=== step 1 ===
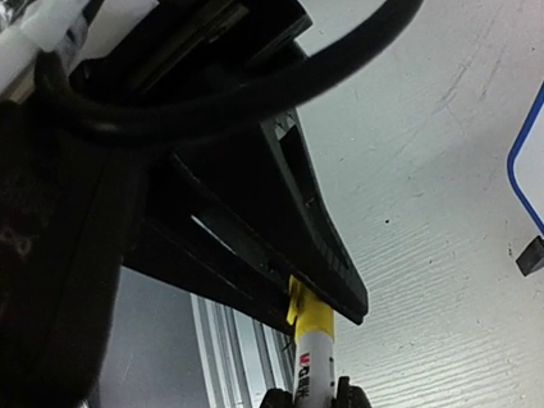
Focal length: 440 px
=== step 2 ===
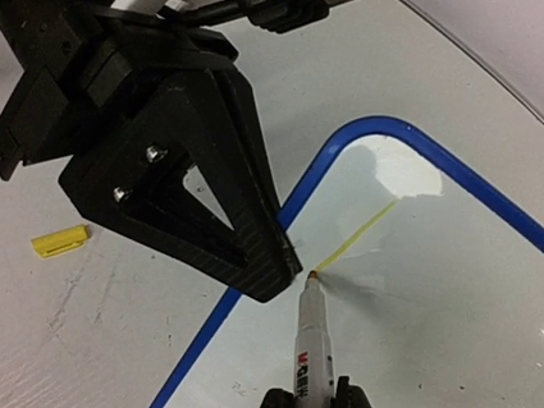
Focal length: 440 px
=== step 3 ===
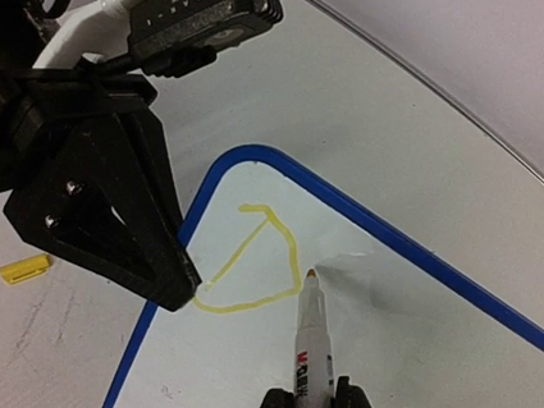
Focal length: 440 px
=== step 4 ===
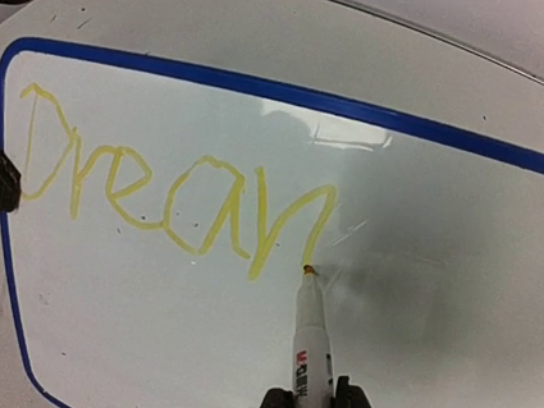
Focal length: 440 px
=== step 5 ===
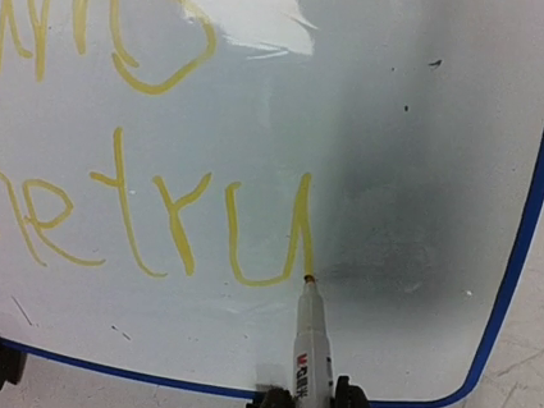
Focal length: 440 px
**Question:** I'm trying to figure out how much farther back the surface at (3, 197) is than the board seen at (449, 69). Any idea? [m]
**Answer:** about 0.050 m

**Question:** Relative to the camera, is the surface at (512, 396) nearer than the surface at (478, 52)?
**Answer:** no

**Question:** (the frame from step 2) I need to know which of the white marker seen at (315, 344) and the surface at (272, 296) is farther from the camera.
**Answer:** the surface at (272, 296)

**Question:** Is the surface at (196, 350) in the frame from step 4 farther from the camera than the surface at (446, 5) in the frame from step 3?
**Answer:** no

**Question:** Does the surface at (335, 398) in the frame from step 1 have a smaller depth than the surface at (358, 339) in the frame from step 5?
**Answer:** yes

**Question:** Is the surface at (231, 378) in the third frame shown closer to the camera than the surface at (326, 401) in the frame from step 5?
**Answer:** no

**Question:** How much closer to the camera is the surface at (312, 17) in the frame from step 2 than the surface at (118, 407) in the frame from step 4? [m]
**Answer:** 0.078 m

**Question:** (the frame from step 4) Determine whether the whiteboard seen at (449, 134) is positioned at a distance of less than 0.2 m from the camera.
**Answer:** yes

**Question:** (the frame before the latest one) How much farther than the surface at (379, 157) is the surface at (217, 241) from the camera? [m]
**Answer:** about 0.029 m

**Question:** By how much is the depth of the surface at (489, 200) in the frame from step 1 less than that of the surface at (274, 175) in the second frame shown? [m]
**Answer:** 0.060 m

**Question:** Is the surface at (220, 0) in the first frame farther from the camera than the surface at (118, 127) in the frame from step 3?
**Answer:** no

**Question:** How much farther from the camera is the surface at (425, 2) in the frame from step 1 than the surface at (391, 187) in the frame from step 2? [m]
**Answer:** 0.234 m

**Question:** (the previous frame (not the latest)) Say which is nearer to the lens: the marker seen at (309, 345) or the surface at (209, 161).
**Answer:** the marker seen at (309, 345)

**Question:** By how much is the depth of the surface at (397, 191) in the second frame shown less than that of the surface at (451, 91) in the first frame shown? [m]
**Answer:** 0.200 m

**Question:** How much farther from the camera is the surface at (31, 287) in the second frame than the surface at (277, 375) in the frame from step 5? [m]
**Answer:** 0.100 m

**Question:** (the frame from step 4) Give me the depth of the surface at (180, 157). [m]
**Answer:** about 0.150 m

